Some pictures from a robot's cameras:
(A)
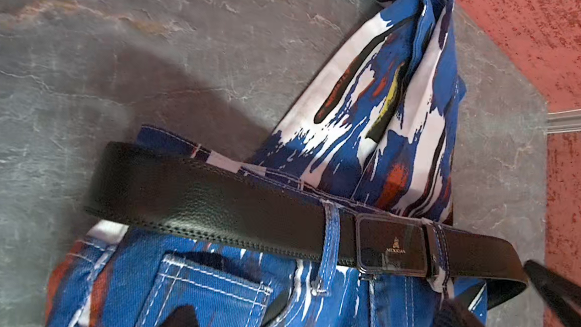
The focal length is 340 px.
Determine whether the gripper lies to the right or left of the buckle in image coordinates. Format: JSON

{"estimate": "left"}

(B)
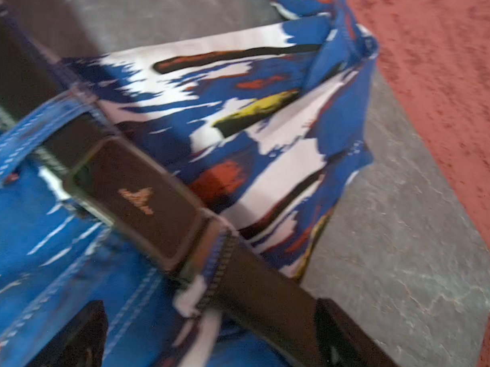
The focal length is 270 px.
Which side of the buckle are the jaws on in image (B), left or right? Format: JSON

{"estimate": "right"}

